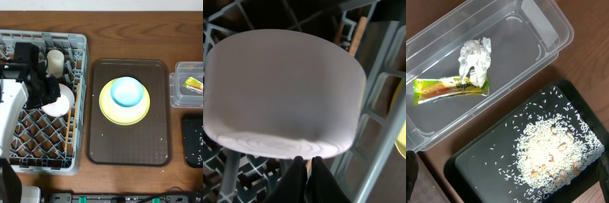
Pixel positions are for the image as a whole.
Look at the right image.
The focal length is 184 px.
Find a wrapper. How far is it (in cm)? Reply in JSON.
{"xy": [451, 87], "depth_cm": 32.5}
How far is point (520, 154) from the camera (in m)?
0.348
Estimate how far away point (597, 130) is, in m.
0.346
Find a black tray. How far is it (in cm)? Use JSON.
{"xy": [479, 175], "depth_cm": 34.7}
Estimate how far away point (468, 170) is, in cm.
34.7
